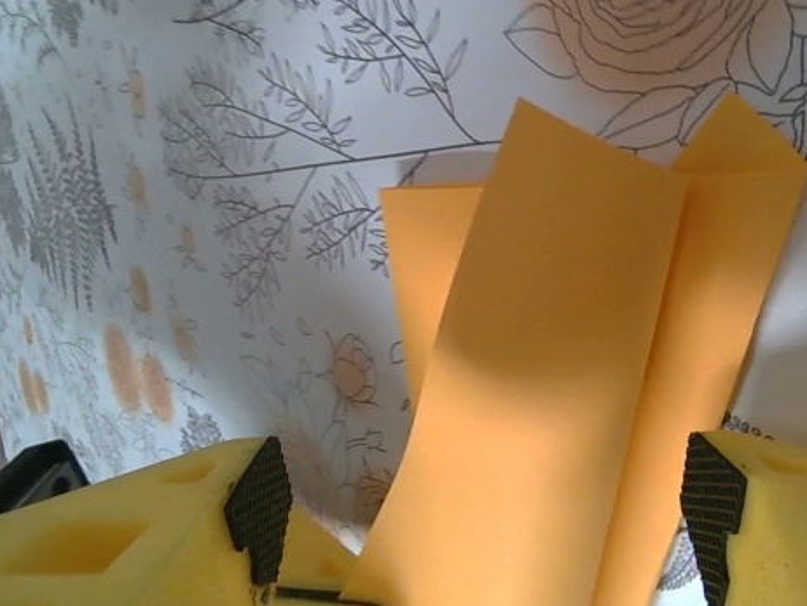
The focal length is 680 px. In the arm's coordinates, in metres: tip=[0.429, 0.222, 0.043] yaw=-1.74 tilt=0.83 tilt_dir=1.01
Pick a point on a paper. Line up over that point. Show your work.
Paper: at (491, 528)
Where the gripper would land: (519, 448)
Offset right in the image ≈ -0.006 m
Offset up in the image ≈ -0.016 m
Image right, in the arm's axes = (cos(yaw), sin(yaw)) = (cos(-1.74), sin(-1.74)) = (-0.168, -0.986)
Image up, in the arm's axes = (-sin(yaw), cos(yaw)) = (0.986, -0.168)
Move = offset right * image right + offset up * image up = -0.006 * (-0.168, -0.986) + (-0.016) * (0.986, -0.168) = (-0.015, 0.009) m
New position = tip + move = (0.429, 0.222) + (-0.015, 0.009) = (0.414, 0.231) m
Distance to move = sqrt((-0.015)^2 + 0.009^2) = 0.017 m
Lined up to begin with (within 0.02 m)? 0.017 < 0.02, so yes
